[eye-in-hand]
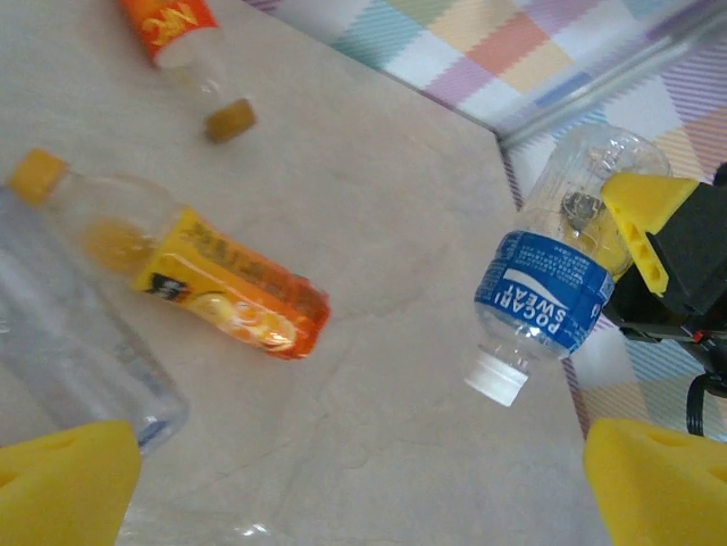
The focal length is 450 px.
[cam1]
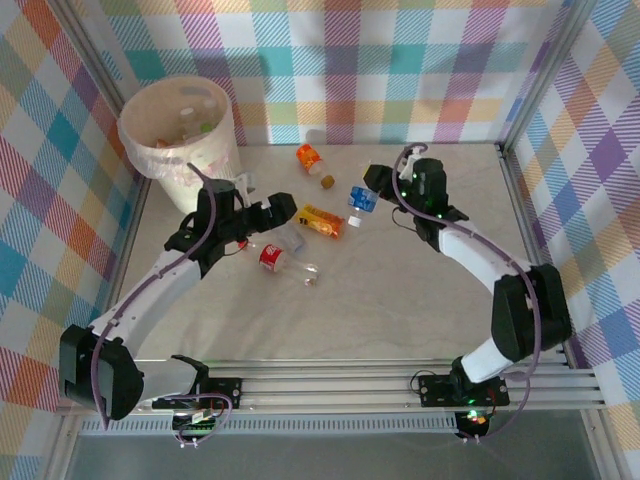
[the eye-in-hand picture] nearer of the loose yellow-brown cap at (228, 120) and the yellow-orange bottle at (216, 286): The yellow-orange bottle.
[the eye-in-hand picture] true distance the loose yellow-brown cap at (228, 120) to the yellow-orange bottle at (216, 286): 0.15m.
